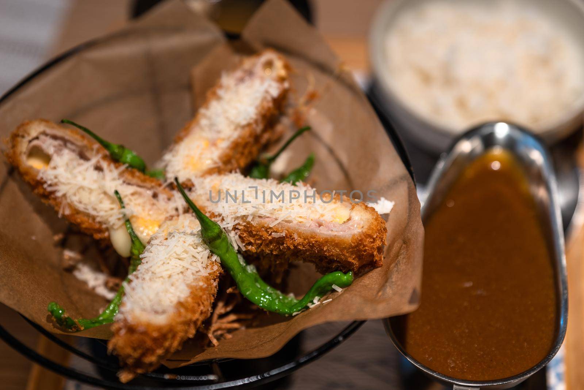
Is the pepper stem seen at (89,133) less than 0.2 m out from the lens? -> no
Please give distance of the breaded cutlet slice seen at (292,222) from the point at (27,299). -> 0.115 m
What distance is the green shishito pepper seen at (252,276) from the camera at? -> 0.319 m
